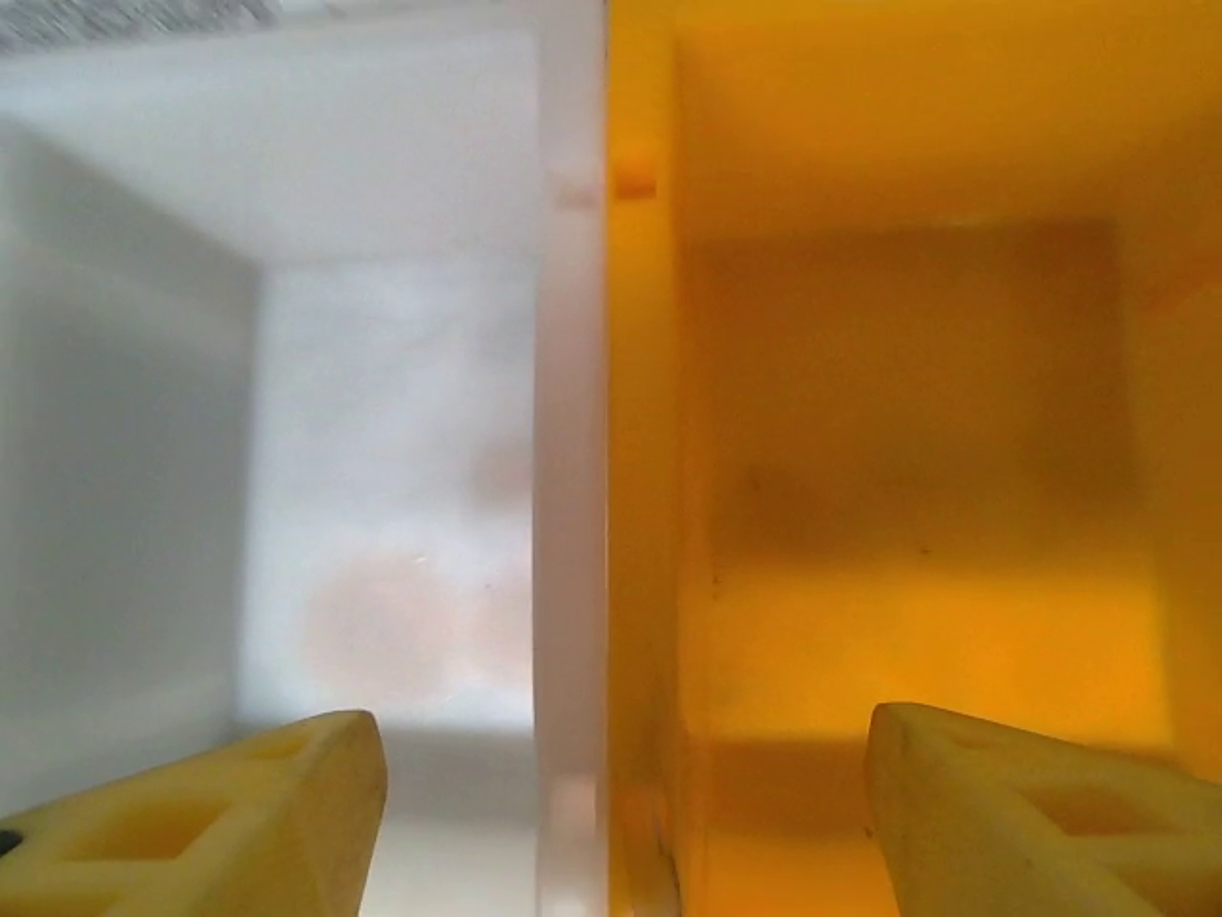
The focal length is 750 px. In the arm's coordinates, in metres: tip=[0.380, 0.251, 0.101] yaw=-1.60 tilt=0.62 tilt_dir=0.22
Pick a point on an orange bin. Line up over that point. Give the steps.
Orange bin: at (913, 230)
Where the gripper would land: (634, 731)
Gap right in the image: about 0.058 m
Gap up in the image: about 0.101 m
Image right, in the arm's axes = (cos(yaw), sin(yaw)) = (cos(-1.60), sin(-1.60)) = (-0.029, -1.000)
Image up, in the arm's axes = (-sin(yaw), cos(yaw)) = (1.000, -0.029)
Move = gap right * image right + gap up * image up = 0.058 * (-0.029, -1.000) + 0.101 * (1.000, -0.029) = (0.099, -0.061) m
Target = tip + move = (0.380, 0.251) + (0.099, -0.061) = (0.479, 0.190) m
Length of the move = sqrt(0.099^2 + (-0.061)^2) = 0.116 m
Lined up to begin with (within 0.02 m)? 0.116 >= 0.02, so no
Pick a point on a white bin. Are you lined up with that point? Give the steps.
White bin: at (302, 249)
Where the gripper would land: (634, 731)
Gap right in the image: about -0.094 m
Gap up in the image: about 0.106 m
Image right, in the arm's axes = (cos(yaw), sin(yaw)) = (cos(-1.60), sin(-1.60)) = (-0.029, -1.000)
Image up, in the arm's axes = (-sin(yaw), cos(yaw)) = (1.000, -0.029)
Move = gap right * image right + gap up * image up = -0.094 * (-0.029, -1.000) + 0.106 * (1.000, -0.029) = (0.109, 0.091) m
Target = tip + move = (0.380, 0.251) + (0.109, 0.091) = (0.489, 0.342) m
Length of the move = sqrt(0.109^2 + 0.091^2) = 0.142 m
Lined up (within 0.02 m)? 0.142 >= 0.02, so no
